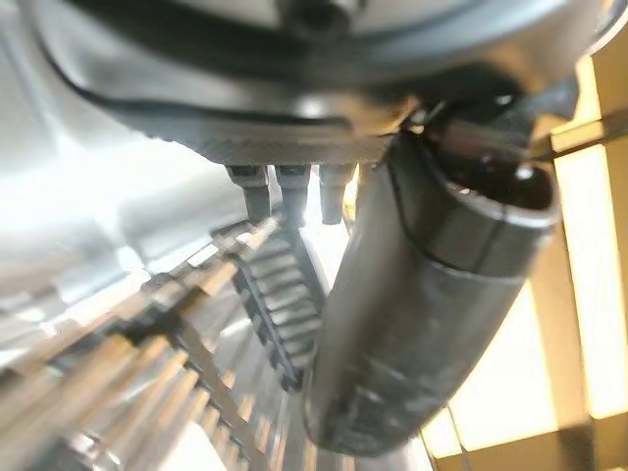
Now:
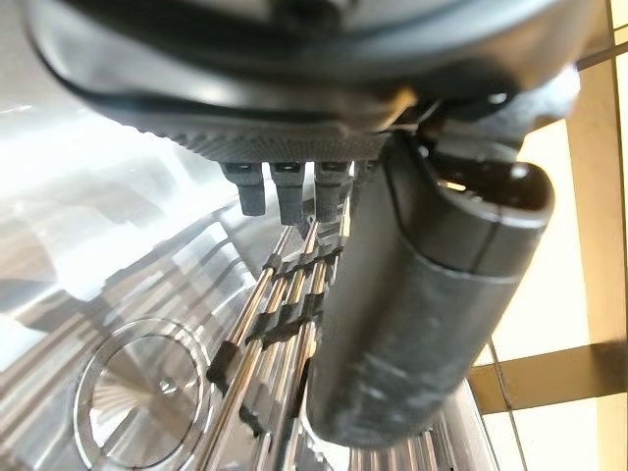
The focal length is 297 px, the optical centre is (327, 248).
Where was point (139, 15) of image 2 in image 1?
on the gripper
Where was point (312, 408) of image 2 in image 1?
on the gripper
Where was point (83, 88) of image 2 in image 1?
on the gripper
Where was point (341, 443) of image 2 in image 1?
on the gripper
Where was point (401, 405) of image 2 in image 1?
on the gripper
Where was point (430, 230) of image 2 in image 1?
on the gripper
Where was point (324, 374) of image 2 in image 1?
on the gripper
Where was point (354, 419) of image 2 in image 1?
on the gripper
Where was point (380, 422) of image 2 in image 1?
on the gripper
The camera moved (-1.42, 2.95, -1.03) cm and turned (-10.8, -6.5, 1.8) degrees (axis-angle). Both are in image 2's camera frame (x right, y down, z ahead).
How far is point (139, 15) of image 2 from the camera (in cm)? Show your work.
Same point in image 1: it moves with the camera, so can't triangulate
Depth ≈ 4.1 cm
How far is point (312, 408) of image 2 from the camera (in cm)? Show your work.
Same point in image 1: it moves with the camera, so can't triangulate
Depth ≈ 7.6 cm
